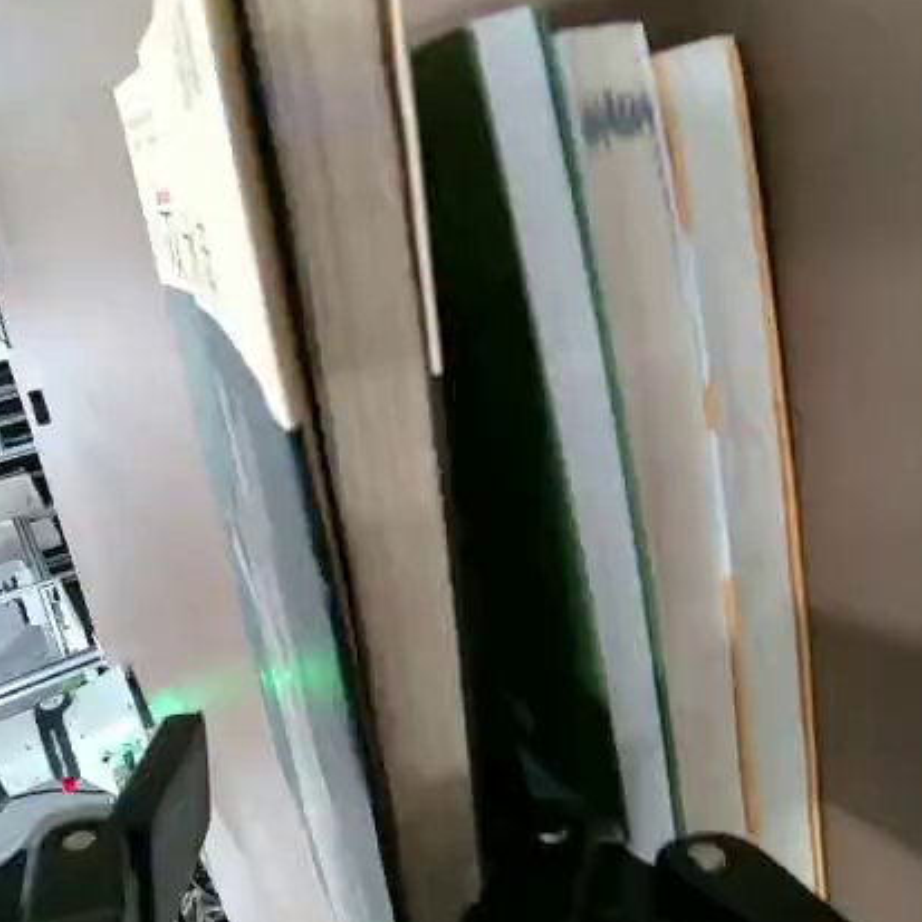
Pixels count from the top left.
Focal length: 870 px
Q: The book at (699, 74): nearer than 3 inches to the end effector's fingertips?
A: No.
